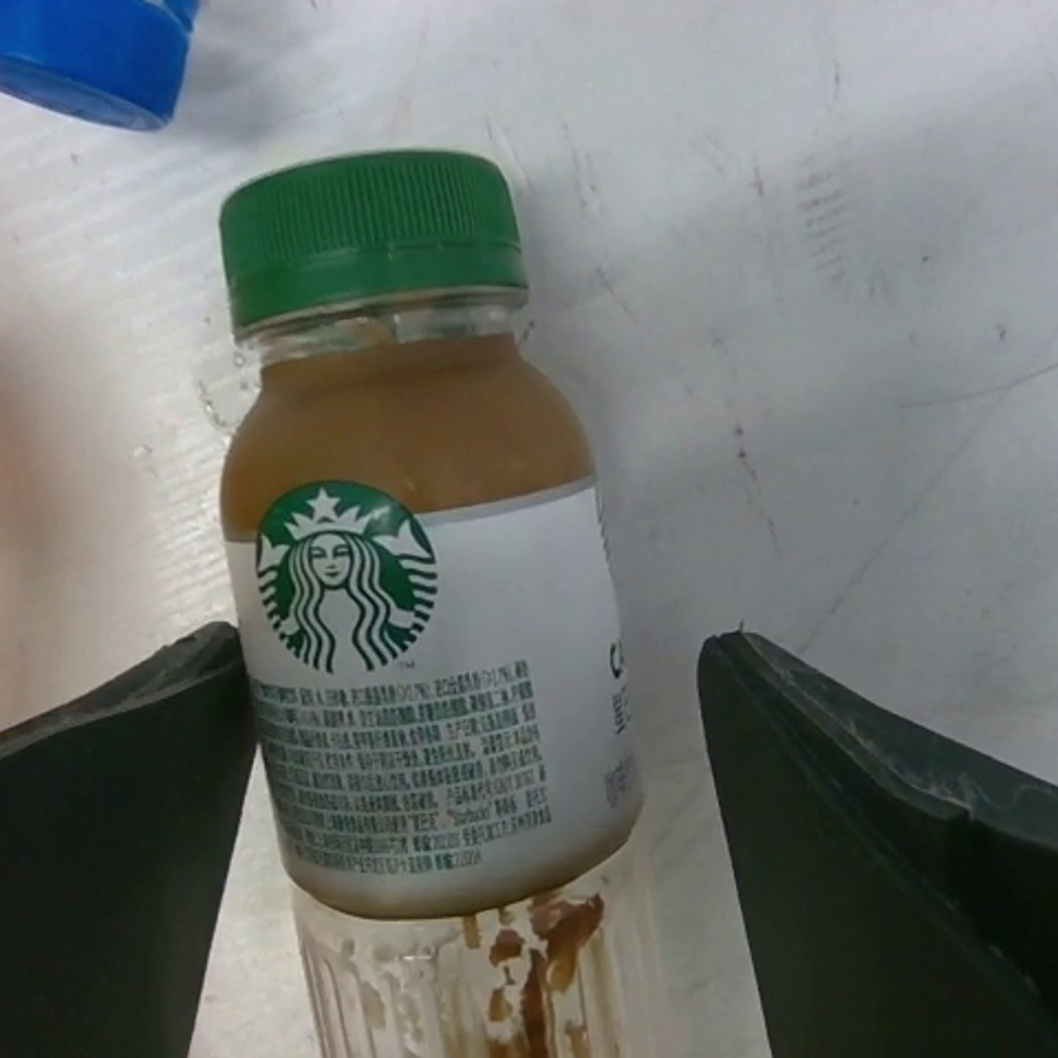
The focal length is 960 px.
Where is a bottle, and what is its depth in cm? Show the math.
Pixel: (417, 545)
Endpoints: (246, 645), (611, 587)
Size in the image = sqrt((611 - 246)**2 + (645 - 587)**2) = 370 px
True size ~ 4.6 cm
Depth = focal length * true size / size in the image = 960 * 4.6 / 370 = 11.9 cm
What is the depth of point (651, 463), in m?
0.16
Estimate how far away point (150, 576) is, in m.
0.17
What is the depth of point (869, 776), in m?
0.09
